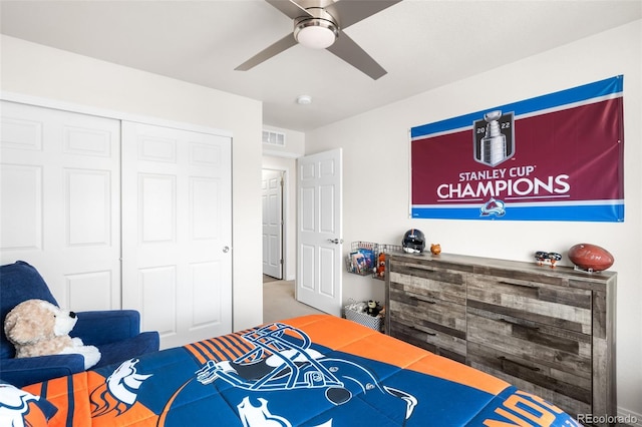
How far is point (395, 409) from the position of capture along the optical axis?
3.33 feet

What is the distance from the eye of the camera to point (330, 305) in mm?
3811

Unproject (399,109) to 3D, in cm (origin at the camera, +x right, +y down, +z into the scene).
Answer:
(83, -110, 321)

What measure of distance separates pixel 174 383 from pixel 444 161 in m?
2.65

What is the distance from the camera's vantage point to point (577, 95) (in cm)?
209

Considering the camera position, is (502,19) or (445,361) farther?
(502,19)

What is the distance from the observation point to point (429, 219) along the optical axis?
295cm

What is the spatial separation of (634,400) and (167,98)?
4.10m

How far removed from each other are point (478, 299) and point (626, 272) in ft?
2.84

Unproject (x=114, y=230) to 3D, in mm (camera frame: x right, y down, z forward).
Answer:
(-1714, 138, 2521)

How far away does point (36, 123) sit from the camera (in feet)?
7.25

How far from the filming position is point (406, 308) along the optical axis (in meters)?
2.67

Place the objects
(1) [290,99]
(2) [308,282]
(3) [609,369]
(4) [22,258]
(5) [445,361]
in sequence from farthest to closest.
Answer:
(2) [308,282]
(1) [290,99]
(4) [22,258]
(3) [609,369]
(5) [445,361]

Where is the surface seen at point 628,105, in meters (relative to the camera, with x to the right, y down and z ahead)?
(1.94, -0.68, 1.91)

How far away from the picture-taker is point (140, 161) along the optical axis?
104 inches

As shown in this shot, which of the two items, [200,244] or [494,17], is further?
[200,244]

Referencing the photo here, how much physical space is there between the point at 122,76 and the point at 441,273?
3.09 m

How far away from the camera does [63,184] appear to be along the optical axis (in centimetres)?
230

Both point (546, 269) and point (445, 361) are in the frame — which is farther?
point (546, 269)

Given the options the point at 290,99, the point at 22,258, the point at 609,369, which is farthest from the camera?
the point at 290,99

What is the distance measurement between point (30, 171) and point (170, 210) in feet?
3.17

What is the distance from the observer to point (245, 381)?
1.17m

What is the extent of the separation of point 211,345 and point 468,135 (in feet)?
8.35
